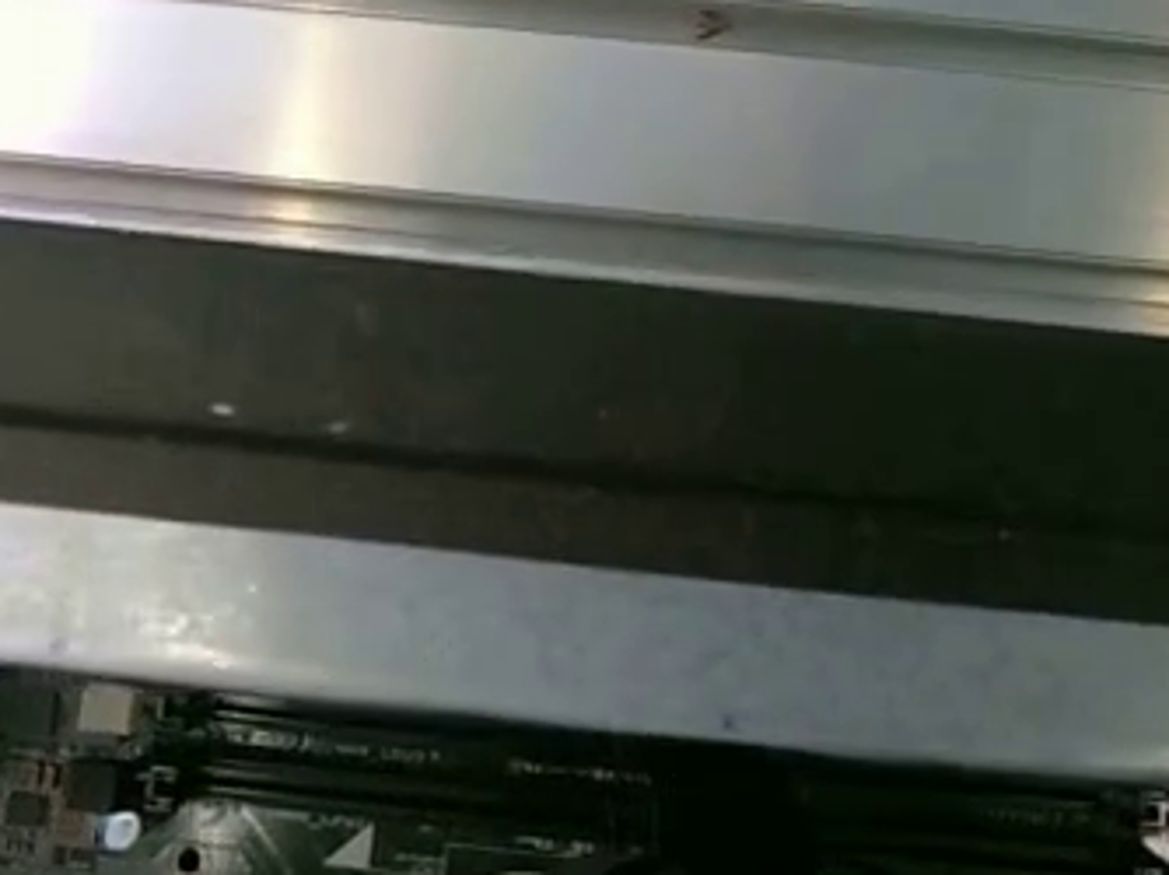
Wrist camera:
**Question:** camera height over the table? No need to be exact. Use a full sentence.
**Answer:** The lens's height over the table is 23 cm.

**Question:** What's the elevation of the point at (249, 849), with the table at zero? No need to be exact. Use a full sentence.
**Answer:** The point at (249, 849) is 2 cm above the table.

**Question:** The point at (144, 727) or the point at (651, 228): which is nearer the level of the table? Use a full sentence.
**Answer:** Of the point at (144, 727) and the point at (651, 228), the point at (651, 228) is lower.

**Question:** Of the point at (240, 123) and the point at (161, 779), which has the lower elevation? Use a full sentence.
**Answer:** Of the point at (240, 123) and the point at (161, 779), the point at (240, 123) is lower.

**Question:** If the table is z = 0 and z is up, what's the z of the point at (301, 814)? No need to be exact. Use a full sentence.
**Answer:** The point at (301, 814) is 2 cm above the table.

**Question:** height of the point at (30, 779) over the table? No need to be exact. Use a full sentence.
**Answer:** Measured up from the table, the point at (30, 779) is at 2 cm.

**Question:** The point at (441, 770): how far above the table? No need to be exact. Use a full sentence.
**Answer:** Measured up from the table, the point at (441, 770) is at 2 cm.

